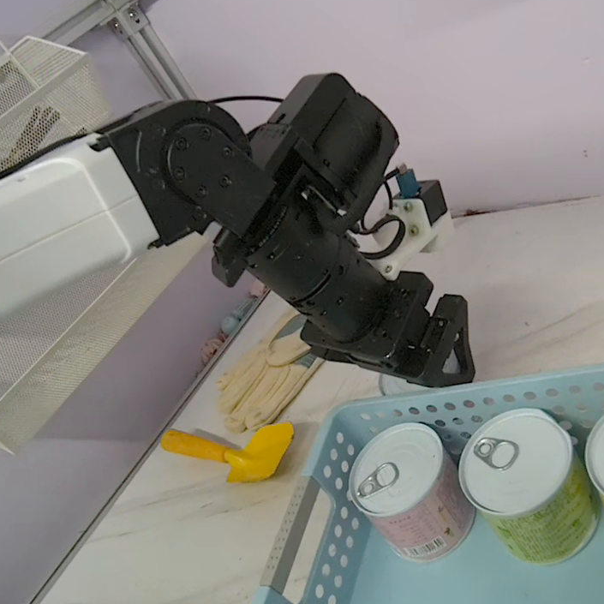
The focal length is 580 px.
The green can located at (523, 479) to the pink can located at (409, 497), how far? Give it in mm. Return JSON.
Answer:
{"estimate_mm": 79}
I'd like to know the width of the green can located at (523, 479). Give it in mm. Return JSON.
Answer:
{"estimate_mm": 66}
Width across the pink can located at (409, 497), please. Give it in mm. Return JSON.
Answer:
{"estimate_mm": 67}
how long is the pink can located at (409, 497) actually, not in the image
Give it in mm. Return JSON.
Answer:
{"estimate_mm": 95}
